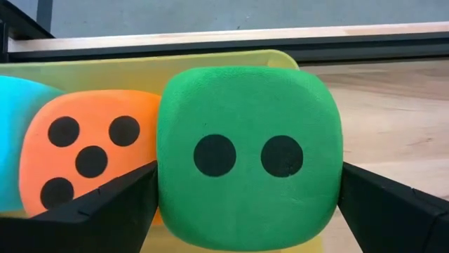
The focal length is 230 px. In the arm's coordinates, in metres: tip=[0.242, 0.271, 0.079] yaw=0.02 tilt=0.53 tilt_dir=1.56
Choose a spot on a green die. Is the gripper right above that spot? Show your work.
Green die: at (250, 158)
Going straight down, the gripper lands at: (247, 168)
Error right in the picture ≈ -0.001 m
Error up in the picture ≈ 0.004 m
Picture right, in the arm's axes = (cos(yaw), sin(yaw)) = (cos(0.02), sin(0.02)) = (1.000, 0.020)
Picture up, in the arm's axes = (-sin(yaw), cos(yaw)) = (-0.020, 1.000)
Move = error right × picture right + error up × picture up = -0.001 × (1.000, 0.020) + 0.004 × (-0.020, 1.000) = (-0.001, 0.004) m
Target = tip + move = (0.242, 0.271) + (-0.001, 0.004) = (0.241, 0.275) m
Length of the move = √((-0.001)² + 0.004²) = 0.004 m
Lined up (within 0.02 m)? 0.004 < 0.02, so yes
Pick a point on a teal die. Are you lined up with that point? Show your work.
Teal die: at (17, 133)
Going straight down, the gripper lands at: (247, 168)
Error right in the picture ≈ -0.123 m
Error up in the picture ≈ 0.018 m
Picture right, in the arm's axes = (cos(yaw), sin(yaw)) = (cos(0.02), sin(0.02)) = (1.000, 0.020)
Picture up, in the arm's axes = (-sin(yaw), cos(yaw)) = (-0.020, 1.000)
Move = error right × picture right + error up × picture up = -0.123 × (1.000, 0.020) + 0.018 × (-0.020, 1.000) = (-0.123, 0.016) m
Target = tip + move = (0.242, 0.271) + (-0.123, 0.016) = (0.119, 0.287) m
Length of the move = √((-0.123)² + 0.016²) = 0.124 m
Lined up (within 0.02 m)? 0.124 ≥ 0.02, so no
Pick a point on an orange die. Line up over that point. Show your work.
Orange die: at (88, 158)
Going straight down, the gripper lands at: (247, 168)
Error right in the picture ≈ -0.080 m
Error up in the picture ≈ 0.005 m
Picture right, in the arm's axes = (cos(yaw), sin(yaw)) = (cos(0.02), sin(0.02)) = (1.000, 0.020)
Picture up, in the arm's axes = (-sin(yaw), cos(yaw)) = (-0.020, 1.000)
Move = error right × picture right + error up × picture up = -0.080 × (1.000, 0.020) + 0.005 × (-0.020, 1.000) = (-0.080, 0.003) m
Target = tip + move = (0.242, 0.271) + (-0.080, 0.003) = (0.162, 0.274) m
Length of the move = √((-0.080)² + 0.003²) = 0.080 m
Already lined up (within 0.02 m)? 0.080 ≥ 0.02, so no
